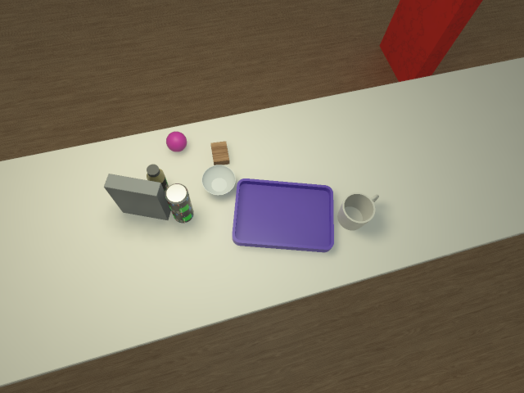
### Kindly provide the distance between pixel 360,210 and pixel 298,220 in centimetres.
17

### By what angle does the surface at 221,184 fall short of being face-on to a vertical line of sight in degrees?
1

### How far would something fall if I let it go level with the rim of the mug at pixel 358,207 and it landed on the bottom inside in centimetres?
7

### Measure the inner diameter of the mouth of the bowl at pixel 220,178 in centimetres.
9

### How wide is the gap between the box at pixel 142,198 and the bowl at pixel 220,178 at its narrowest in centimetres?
10

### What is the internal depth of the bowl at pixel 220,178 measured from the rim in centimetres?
3

